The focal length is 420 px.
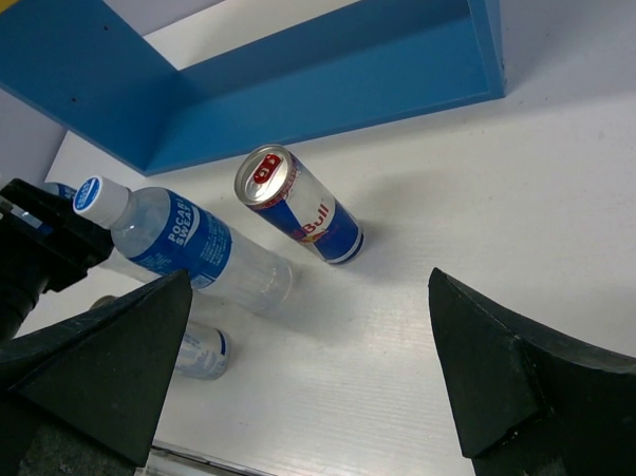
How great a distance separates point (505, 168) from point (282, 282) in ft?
0.759

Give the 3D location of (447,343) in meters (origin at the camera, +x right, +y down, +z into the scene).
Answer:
(0.039, 0.032, 0.125)

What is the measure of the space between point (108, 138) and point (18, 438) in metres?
0.583

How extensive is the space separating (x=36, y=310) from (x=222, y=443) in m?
0.436

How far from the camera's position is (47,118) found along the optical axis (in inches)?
32.98

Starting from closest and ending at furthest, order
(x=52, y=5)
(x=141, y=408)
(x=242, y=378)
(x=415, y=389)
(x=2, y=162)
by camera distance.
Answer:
(x=141, y=408) → (x=415, y=389) → (x=242, y=378) → (x=52, y=5) → (x=2, y=162)

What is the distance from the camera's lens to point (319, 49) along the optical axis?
535 millimetres

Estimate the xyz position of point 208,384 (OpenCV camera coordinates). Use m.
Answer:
(-0.111, 0.149, 0.423)

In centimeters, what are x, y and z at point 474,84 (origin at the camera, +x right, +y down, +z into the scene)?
(15.1, -14.8, 39.5)

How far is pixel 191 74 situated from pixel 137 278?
14.92 inches

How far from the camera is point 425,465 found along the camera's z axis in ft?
0.985

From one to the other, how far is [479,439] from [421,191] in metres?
0.309

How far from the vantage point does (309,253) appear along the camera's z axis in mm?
424

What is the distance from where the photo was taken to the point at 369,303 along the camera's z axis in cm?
37.1

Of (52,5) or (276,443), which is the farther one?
(52,5)

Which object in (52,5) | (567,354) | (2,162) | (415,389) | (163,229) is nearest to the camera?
(567,354)

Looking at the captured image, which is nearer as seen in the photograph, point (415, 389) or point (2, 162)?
point (415, 389)

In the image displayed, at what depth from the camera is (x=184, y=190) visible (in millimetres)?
571

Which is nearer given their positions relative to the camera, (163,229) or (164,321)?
(164,321)

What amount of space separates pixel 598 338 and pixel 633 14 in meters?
0.288

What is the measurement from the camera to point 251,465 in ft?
1.199

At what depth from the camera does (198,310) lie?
1.542 feet

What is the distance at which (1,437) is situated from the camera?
0.066 meters
